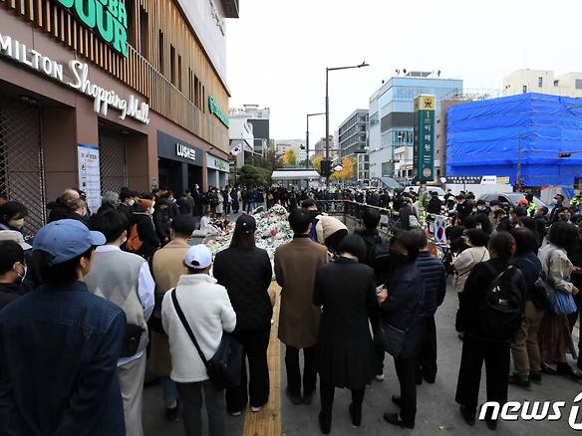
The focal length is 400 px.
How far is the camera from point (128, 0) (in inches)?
496

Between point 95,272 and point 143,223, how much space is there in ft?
11.2

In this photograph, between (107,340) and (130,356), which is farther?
(130,356)

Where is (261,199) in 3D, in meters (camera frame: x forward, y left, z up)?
(28.25, 2.06, 1.29)

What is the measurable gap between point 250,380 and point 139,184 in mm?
11369

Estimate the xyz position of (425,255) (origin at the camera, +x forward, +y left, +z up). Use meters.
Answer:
(3.88, -1.28, -0.36)

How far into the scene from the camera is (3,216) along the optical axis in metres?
4.39

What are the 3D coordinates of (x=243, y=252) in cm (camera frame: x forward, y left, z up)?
(362, 43, -31)

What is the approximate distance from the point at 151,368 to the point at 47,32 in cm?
714

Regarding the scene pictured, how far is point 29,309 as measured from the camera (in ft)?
6.06

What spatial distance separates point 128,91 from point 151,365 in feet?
34.0

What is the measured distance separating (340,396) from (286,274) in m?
1.42

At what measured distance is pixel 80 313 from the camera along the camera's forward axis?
1.85 m

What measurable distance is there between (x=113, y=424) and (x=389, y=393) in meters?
3.00

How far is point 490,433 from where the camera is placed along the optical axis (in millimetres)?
3550

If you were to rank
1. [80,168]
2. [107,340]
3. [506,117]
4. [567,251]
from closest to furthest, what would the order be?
[107,340]
[567,251]
[80,168]
[506,117]

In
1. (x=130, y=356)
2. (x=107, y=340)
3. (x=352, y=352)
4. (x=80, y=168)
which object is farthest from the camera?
(x=80, y=168)

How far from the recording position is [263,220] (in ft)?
44.4

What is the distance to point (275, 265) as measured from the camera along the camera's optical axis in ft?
12.8

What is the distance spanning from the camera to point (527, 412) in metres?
3.85

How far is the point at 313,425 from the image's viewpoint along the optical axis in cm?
364

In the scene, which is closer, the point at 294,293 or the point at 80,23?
the point at 294,293

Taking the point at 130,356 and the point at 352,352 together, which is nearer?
the point at 130,356
